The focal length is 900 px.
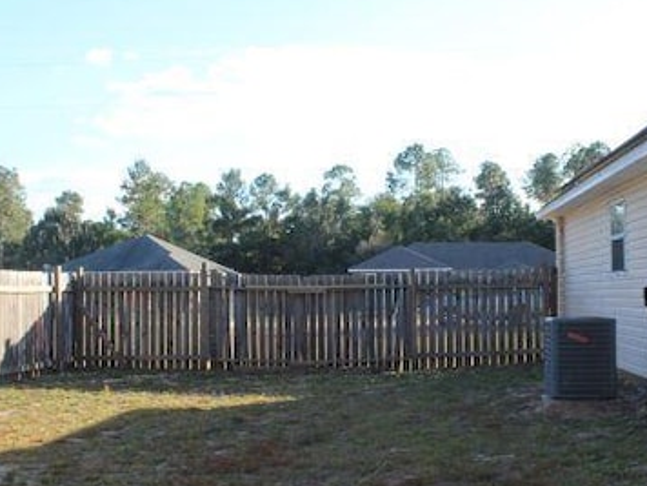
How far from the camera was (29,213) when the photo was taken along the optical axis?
81555 mm

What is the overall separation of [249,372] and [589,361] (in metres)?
7.11

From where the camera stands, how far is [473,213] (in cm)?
6367

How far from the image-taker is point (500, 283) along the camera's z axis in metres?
15.4

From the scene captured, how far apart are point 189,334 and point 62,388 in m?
2.98

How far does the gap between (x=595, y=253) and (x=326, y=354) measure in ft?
16.0

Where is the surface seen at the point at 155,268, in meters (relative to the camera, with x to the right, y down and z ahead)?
(-5.32, 0.81, 28.97)

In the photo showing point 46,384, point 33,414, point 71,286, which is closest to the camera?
point 33,414

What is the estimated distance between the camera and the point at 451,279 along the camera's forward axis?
50.2 feet

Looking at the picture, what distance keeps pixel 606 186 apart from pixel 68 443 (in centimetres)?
741

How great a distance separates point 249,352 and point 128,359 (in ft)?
6.97

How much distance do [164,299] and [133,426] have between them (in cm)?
617

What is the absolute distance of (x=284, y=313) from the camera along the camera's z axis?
15.5 meters

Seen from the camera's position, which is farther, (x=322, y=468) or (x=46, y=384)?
(x=46, y=384)

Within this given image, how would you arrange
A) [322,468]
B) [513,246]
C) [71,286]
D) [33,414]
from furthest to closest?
[513,246] > [71,286] > [33,414] > [322,468]

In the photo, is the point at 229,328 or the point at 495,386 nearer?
the point at 495,386

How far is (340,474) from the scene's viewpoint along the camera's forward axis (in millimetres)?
7172

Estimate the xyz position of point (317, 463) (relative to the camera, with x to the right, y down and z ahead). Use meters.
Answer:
(-0.05, 1.87, 7.65)

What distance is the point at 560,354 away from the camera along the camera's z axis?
9.61 m

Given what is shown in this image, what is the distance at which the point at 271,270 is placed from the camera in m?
59.3

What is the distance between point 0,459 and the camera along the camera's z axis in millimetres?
7835

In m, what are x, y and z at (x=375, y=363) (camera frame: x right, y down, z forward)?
(0.89, 2.05, 15.35)
